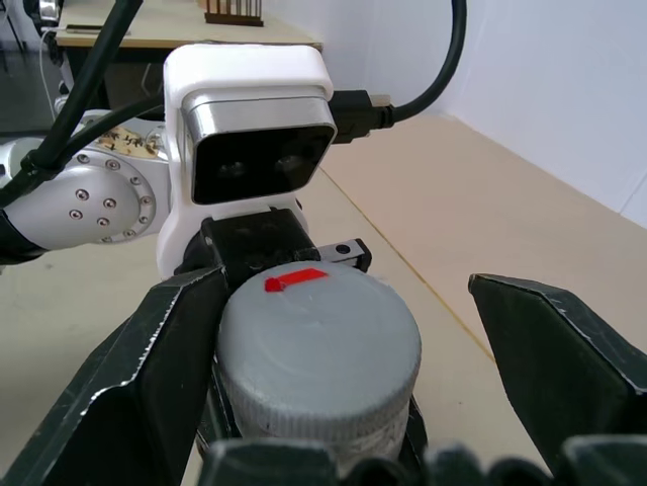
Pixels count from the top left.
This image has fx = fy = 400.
So is the lid at (316, 343) further from the camera than 5.6cm, would you say?
A. No B. Yes
Answer:
B
So is the spot at (180, 165) further from the camera than 6cm, would you say?
A. Yes B. No
Answer:
A
So is the spot at (259, 256) further from the camera than 30cm, would you say?
A. Yes B. No
Answer:
B
So is the spot at (409, 286) further from the camera than 94cm, would you say?
A. Yes B. No
Answer:
B
So is the spot at (304, 384) further from the camera than 10cm, would you say?
A. Yes B. No
Answer:
B
